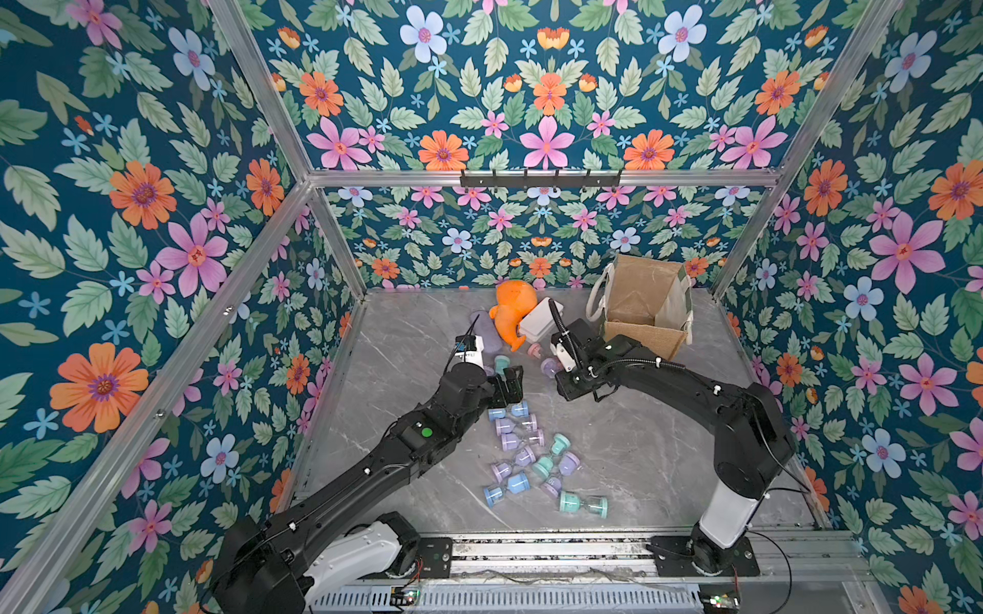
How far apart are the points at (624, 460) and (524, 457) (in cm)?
24.1
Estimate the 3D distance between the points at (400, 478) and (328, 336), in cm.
72.5
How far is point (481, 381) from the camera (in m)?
0.578
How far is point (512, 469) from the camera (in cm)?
85.1
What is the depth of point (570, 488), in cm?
83.9
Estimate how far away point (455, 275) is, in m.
1.226
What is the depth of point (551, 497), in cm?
81.2
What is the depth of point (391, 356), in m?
1.073
